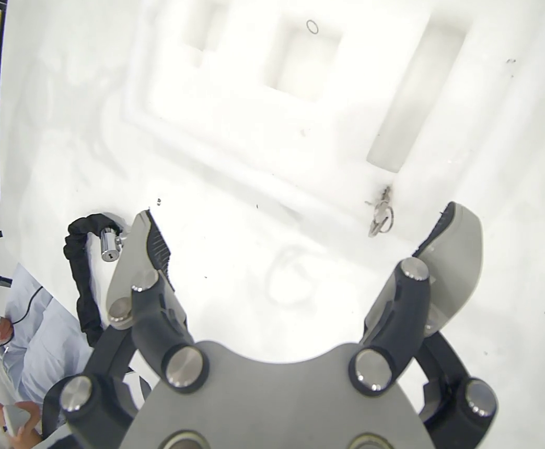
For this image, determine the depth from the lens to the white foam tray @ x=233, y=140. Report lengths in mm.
about 204 millimetres
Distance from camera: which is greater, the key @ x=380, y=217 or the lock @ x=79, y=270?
the lock
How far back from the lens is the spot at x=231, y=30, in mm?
about 185 millimetres
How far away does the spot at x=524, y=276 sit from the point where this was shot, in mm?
about 165 millimetres
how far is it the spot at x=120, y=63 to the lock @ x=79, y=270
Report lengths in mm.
about 305 millimetres
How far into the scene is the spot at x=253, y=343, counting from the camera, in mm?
about 295 millimetres
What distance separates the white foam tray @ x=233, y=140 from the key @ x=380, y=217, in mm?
about 130 millimetres
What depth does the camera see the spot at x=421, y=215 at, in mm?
about 156 millimetres
